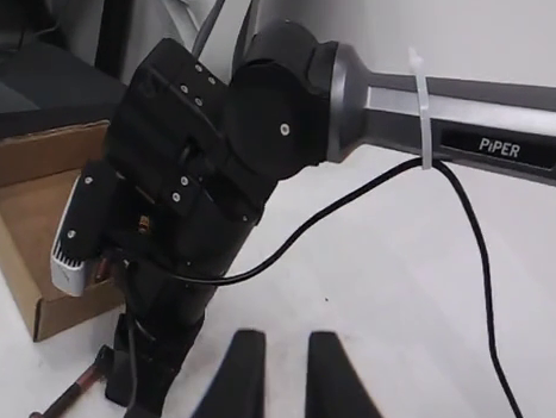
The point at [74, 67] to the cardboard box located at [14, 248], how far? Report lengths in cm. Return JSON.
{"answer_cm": 87.7}
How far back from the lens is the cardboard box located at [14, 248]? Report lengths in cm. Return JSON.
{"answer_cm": 43.6}
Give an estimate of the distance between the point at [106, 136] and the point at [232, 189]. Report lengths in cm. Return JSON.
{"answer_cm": 8.0}
